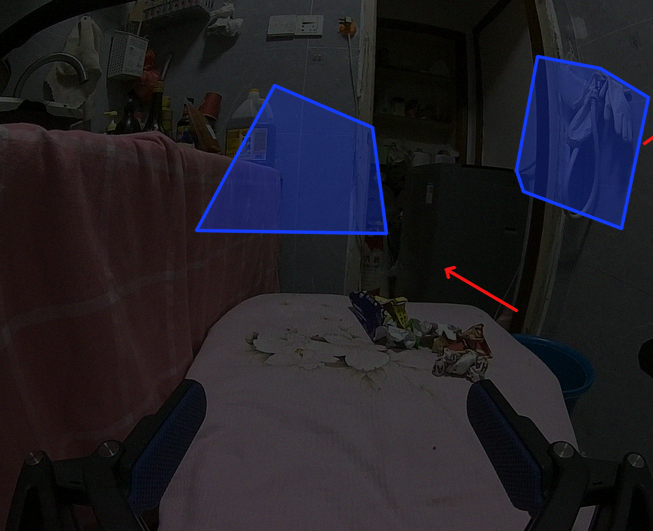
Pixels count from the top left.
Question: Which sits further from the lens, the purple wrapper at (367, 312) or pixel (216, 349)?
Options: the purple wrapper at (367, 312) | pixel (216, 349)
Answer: the purple wrapper at (367, 312)

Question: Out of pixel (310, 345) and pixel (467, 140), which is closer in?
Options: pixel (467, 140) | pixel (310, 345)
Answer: pixel (310, 345)

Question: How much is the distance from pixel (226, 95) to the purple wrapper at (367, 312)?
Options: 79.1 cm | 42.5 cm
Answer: 79.1 cm

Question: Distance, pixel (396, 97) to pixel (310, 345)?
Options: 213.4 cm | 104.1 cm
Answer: 213.4 cm

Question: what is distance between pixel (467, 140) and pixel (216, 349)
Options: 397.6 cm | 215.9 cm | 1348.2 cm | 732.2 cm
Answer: 215.9 cm

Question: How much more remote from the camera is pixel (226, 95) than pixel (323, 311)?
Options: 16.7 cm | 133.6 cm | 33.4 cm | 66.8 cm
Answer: 33.4 cm

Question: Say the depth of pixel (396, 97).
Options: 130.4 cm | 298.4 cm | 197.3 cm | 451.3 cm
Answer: 197.3 cm

